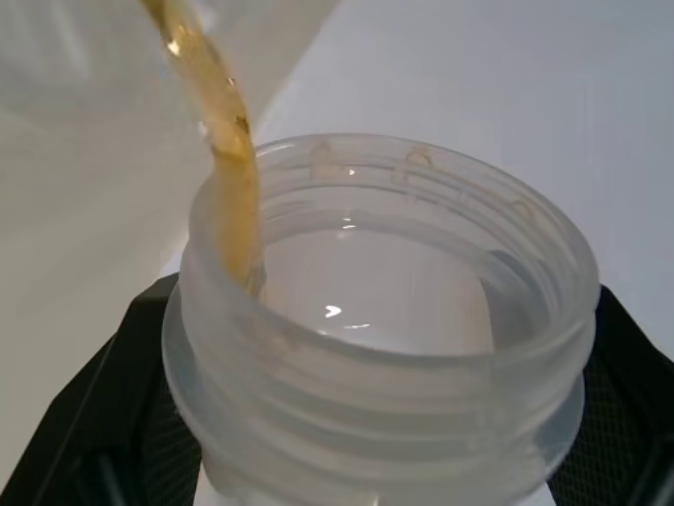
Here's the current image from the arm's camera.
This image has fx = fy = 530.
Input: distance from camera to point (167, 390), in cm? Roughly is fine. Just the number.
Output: 7
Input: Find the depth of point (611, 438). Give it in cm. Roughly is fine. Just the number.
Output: 7
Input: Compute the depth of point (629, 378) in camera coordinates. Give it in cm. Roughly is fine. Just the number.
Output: 7
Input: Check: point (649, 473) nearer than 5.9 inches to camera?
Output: yep
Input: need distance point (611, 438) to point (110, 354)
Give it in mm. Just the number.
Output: 65
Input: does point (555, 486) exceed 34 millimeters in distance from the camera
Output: yep
